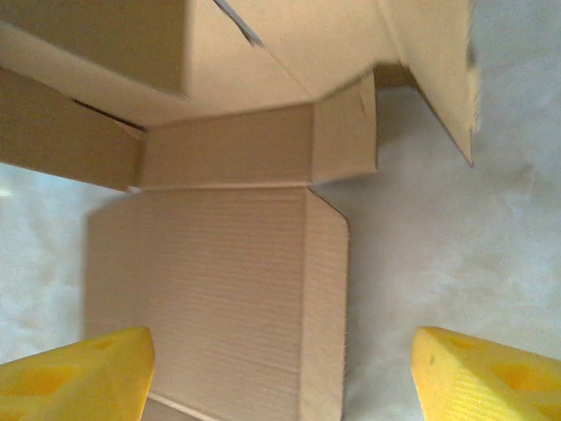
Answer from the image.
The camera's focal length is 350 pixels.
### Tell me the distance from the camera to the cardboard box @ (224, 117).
approximately 227 mm

